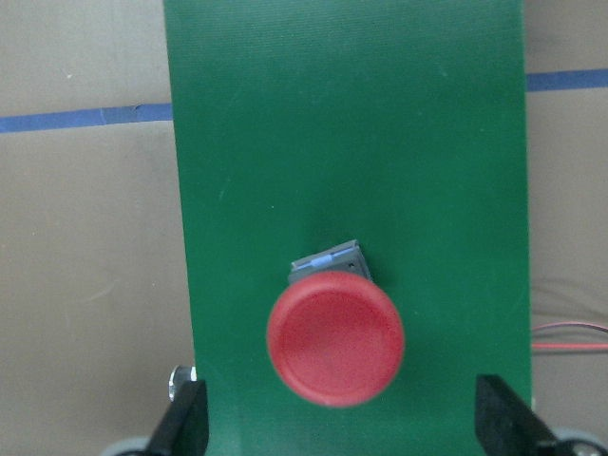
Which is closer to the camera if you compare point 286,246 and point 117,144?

Point 286,246.

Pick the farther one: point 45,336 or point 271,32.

Point 45,336.

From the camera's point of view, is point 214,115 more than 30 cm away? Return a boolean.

False

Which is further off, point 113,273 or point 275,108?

Point 113,273.

